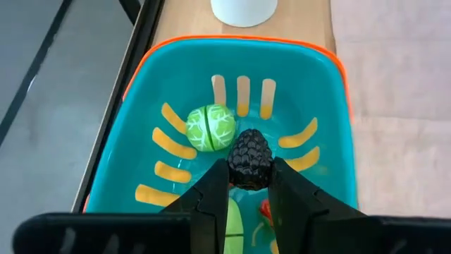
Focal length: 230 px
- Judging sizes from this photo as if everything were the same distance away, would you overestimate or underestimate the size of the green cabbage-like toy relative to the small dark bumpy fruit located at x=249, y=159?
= underestimate
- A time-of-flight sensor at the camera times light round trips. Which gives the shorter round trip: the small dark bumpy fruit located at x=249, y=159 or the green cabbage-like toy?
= the small dark bumpy fruit
